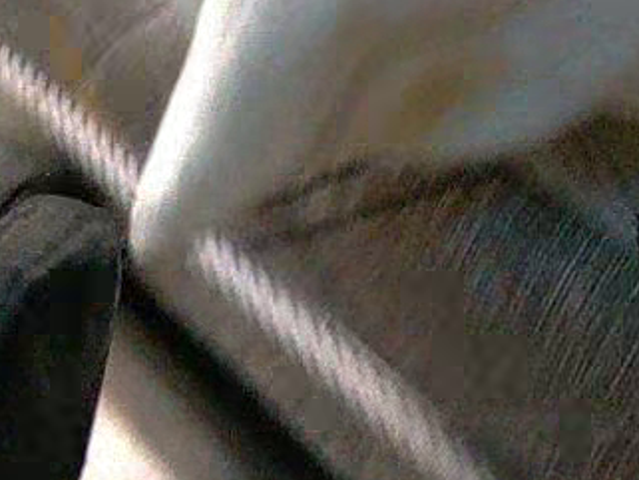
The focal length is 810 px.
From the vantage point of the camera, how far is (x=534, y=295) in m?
0.122

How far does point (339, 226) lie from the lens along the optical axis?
0.509 ft

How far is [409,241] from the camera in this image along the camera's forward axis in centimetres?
14.1

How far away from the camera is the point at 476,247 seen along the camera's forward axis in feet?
0.419

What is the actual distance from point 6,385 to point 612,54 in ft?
0.233

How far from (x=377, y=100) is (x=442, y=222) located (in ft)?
0.128

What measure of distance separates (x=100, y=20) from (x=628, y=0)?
0.144m

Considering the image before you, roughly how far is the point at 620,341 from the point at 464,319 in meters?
0.029

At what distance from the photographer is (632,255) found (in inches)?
4.36

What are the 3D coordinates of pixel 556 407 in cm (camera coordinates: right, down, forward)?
(3.7, 2.6, 12.9)

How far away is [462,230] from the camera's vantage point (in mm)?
129

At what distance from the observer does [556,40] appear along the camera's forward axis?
0.296 ft

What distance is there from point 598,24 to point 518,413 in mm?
73

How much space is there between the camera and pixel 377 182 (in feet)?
0.461

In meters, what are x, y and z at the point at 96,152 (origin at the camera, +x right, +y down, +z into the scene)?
(-0.061, -0.024, 0.222)

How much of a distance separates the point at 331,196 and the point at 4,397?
0.092 m

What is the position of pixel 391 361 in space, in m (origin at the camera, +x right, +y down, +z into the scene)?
(0.014, 0.023, 0.161)

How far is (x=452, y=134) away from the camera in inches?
4.44
